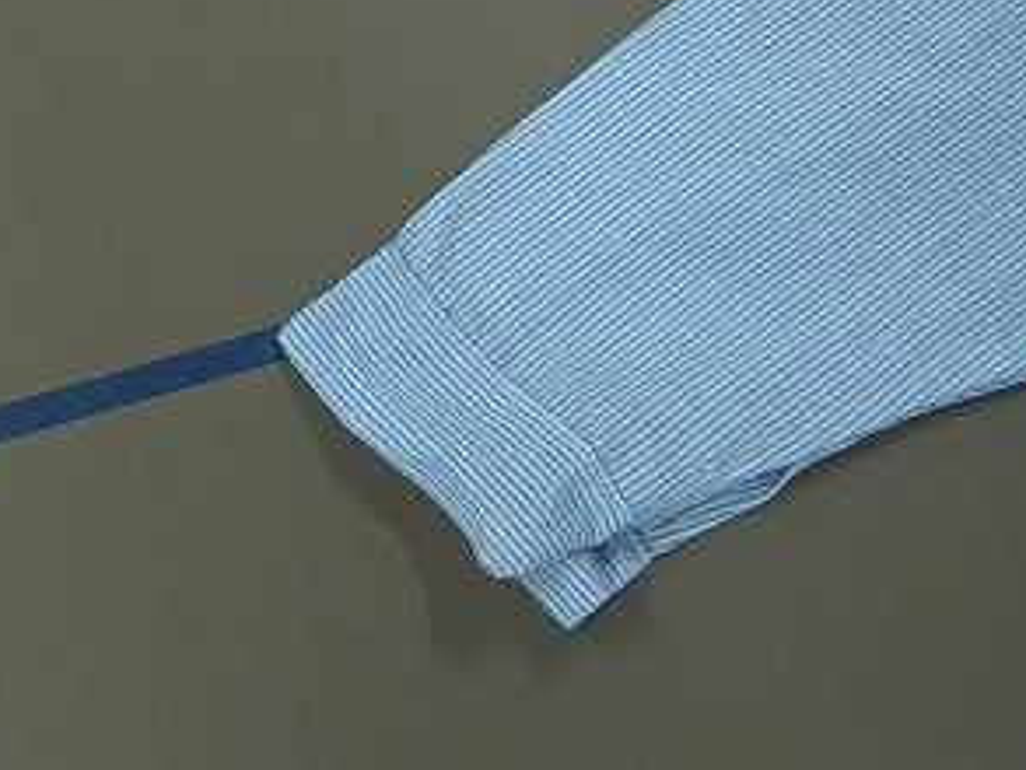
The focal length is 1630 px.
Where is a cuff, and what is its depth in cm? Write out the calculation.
Position in the image: (379, 351)
Opposite edges: (330, 293), (613, 589)
Size in pixels = √((613 − 330)² + (589 − 293)²) = 410 px
Physical size ≈ 11.3 cm
Depth = focal length × physical size / size in pixels = 1630 × 11.3 / 410 = 44.9 cm
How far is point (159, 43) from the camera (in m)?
0.485
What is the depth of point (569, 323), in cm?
47.1
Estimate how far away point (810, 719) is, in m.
0.448
